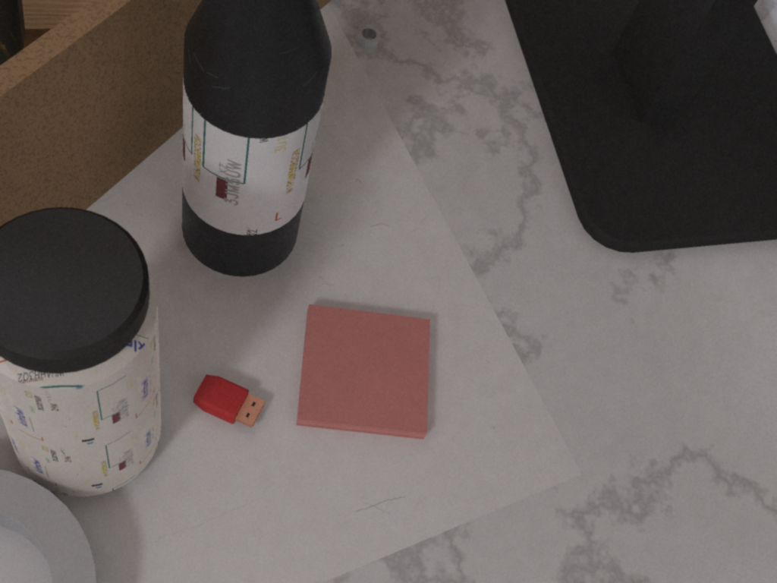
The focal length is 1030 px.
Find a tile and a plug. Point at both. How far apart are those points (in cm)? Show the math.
Tile: at (365, 373), depth ≈ 50.3 cm
Plug: at (228, 401), depth ≈ 48.1 cm
Offset in the image plane ≈ 6.4 cm
Depth offset = 50.3 - 48.1 = 2.2 cm
Distance = sqrt(offset in the image plane^2 + depth offset^2) = sqrt(6.4^2 + 2.2^2) = 6.8 cm
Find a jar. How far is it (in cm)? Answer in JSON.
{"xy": [77, 351], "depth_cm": 33.9}
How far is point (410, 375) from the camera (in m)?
0.507
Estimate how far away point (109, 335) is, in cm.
34.3
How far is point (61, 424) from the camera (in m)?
0.379
